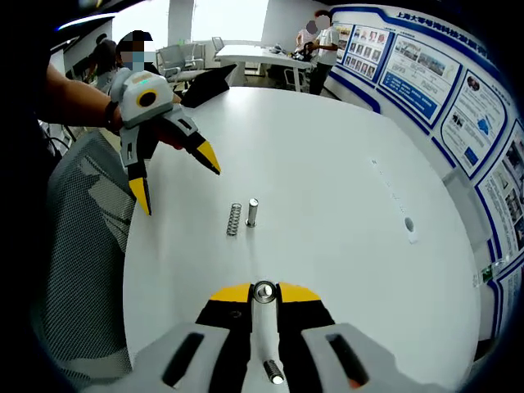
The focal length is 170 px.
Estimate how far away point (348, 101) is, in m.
2.524
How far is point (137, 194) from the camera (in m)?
0.165
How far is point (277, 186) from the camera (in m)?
0.320
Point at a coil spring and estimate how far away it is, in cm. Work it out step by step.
Position in the image: (233, 221)
Edges: (231, 235), (237, 203)
Size in pixels = sqrt((237 - 231)^2 + (235 - 203)^2) = 33 px
Actual size ≈ 5.3 cm
Depth = focal length * actual size / size in pixels = 170 * 5.3 / 33 = 27.3 cm
